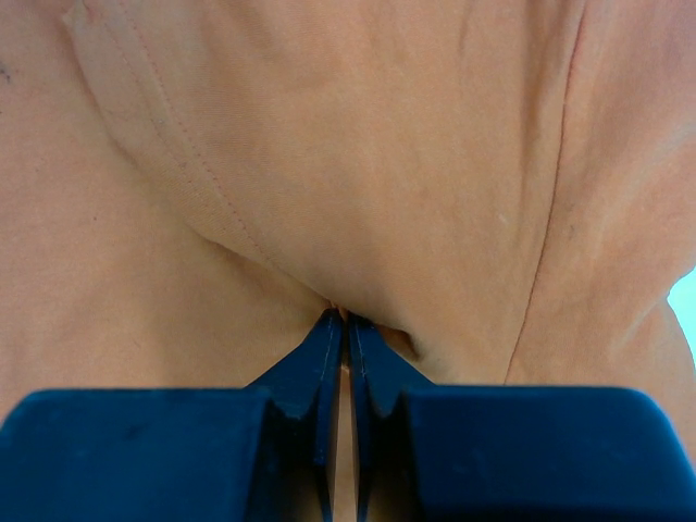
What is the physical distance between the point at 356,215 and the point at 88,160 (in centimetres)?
8.5

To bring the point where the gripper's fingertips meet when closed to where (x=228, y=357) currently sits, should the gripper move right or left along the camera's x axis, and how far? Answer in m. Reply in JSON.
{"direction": "left", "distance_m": 0.040}

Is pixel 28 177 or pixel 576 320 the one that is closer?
pixel 28 177

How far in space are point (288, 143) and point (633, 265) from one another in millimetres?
124

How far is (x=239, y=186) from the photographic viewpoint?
0.130m

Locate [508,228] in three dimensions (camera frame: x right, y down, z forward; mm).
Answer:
(56, -10, 145)

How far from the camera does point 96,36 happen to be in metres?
0.117

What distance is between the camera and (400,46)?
0.433 feet

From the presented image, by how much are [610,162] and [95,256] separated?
0.172 m

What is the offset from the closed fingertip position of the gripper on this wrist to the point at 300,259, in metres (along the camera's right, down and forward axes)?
(-0.014, -0.021, -0.013)

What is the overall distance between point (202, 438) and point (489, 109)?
0.447 ft

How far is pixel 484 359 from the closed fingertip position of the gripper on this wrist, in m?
0.052

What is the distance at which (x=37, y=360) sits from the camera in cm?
14.2

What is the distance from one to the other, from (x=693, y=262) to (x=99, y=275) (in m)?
0.201

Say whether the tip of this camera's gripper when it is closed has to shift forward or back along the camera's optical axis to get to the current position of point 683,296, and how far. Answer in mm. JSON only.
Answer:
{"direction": "forward", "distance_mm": 20}

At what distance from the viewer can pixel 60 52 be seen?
0.408 feet

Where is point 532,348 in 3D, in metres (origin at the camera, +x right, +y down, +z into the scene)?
(0.067, 0.032, 0.153)

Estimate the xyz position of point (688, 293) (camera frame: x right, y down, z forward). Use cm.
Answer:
(13.8, 1.4, 16.9)

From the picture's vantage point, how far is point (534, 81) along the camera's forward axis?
5.39 inches

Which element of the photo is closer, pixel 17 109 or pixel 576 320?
pixel 17 109

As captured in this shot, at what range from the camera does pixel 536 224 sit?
14.5 centimetres

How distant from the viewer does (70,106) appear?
128 millimetres

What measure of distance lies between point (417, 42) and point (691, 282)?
0.468 feet

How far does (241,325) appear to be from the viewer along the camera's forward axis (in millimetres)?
148
